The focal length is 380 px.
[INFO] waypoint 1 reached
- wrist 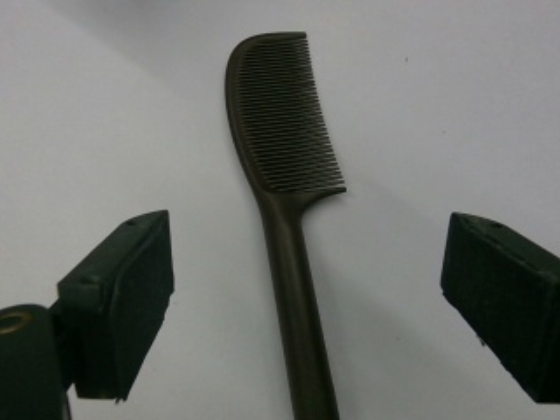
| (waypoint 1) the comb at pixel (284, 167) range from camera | 196 millimetres |
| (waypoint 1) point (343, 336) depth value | 181 millimetres |
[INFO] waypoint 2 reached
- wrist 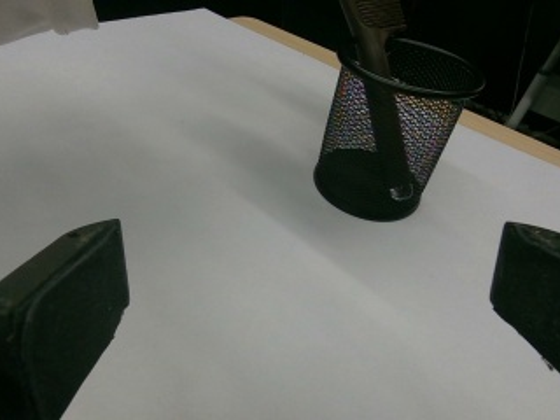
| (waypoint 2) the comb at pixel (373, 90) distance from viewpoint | 213 millimetres |
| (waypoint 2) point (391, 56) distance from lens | 261 millimetres |
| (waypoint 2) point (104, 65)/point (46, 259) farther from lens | Point (104, 65) |
